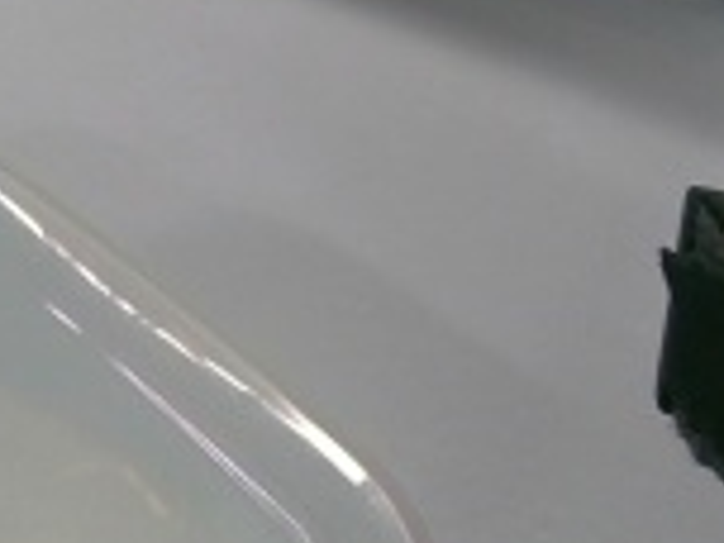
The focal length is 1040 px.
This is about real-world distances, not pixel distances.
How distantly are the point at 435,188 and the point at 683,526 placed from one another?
3.25 inches

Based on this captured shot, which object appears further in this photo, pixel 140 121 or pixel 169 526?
pixel 140 121

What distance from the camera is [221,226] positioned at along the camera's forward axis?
9.03 inches

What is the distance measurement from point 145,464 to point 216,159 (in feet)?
0.24

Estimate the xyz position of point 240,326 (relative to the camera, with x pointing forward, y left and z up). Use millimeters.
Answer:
(219, 26, -11)

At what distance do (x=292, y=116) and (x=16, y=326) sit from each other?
0.260ft

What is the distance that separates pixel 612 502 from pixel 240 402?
7.2 centimetres

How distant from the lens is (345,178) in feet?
0.77

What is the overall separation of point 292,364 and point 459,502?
4.2cm

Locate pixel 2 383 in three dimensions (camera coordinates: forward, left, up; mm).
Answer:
(215, 77, -24)

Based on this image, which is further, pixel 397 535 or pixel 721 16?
pixel 721 16

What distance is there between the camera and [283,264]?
0.737 feet

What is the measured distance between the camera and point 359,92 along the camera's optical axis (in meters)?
0.24

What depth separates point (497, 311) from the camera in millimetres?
218

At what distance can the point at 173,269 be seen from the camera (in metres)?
0.23

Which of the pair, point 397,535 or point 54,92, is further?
point 54,92

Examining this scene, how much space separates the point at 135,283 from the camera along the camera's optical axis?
22.4 cm

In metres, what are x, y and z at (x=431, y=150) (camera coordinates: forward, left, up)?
(0.236, -0.015, 0.028)

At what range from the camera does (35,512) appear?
0.20 m

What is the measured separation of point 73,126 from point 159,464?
0.09 meters

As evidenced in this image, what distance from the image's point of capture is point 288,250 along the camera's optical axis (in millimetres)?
226
